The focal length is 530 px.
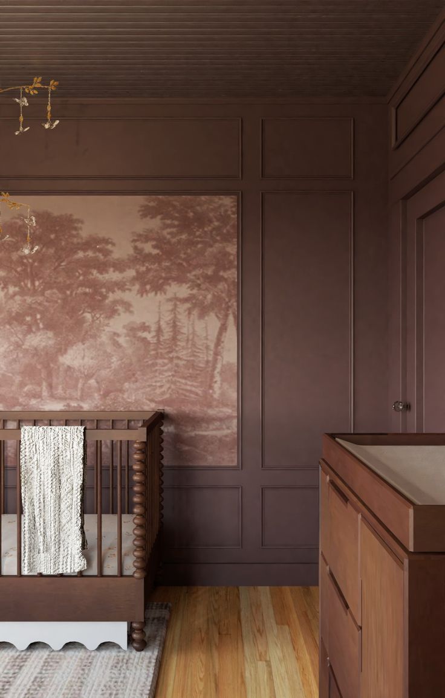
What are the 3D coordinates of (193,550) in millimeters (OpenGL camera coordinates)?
(-159, -1093, -2881)

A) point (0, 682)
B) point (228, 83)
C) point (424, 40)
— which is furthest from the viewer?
point (228, 83)

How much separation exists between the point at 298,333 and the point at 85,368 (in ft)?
3.86

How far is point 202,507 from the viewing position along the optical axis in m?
2.90

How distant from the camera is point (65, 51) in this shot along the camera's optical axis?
244 centimetres

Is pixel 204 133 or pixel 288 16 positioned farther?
pixel 204 133

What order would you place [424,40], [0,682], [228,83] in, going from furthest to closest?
[228,83], [424,40], [0,682]

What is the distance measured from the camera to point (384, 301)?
288 centimetres

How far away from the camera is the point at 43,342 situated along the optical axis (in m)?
2.89

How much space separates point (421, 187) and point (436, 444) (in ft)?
4.91

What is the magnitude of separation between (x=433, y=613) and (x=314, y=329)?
2142 mm

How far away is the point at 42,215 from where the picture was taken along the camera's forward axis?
2.90 meters

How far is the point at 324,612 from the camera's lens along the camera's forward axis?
60.9 inches

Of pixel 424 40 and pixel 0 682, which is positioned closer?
pixel 0 682

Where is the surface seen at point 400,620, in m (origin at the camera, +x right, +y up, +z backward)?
(0.29, -0.44, -0.86)

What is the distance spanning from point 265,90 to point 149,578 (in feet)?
8.10

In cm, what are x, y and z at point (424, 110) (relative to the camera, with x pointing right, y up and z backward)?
(88, 104, -231)

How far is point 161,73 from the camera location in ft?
8.65

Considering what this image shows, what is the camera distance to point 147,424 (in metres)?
2.22

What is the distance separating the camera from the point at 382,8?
84.0 inches

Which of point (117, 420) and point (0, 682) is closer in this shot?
point (0, 682)

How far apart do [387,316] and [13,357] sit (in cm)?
205

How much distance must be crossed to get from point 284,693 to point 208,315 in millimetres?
1751
